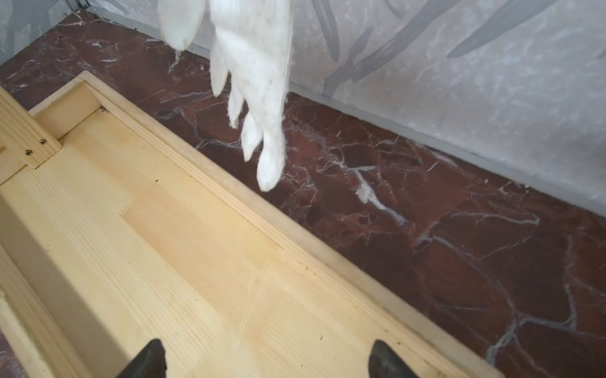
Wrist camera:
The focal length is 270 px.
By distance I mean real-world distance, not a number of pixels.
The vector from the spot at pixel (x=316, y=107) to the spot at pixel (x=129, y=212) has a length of 288 mm.
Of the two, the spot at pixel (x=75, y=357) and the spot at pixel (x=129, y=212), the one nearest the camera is the spot at pixel (x=75, y=357).
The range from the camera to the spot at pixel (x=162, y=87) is 421 mm.
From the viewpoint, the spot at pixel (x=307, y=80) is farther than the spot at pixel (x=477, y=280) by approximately 134 mm.
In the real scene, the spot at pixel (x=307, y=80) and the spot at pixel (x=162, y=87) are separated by 235 mm, point to point.
